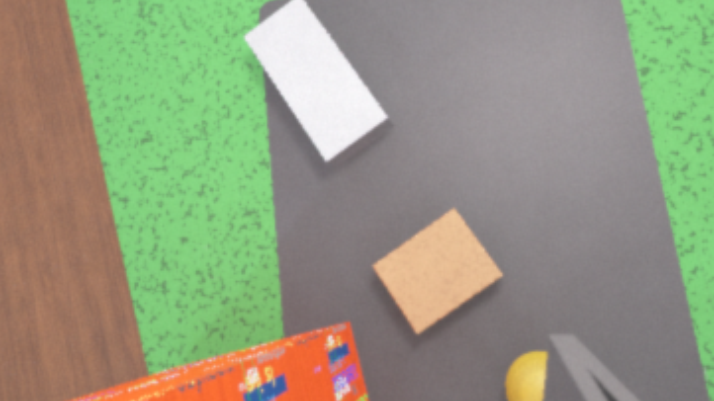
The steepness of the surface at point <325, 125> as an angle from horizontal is 0°.
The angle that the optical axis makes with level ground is 75°.
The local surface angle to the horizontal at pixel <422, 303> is 0°.
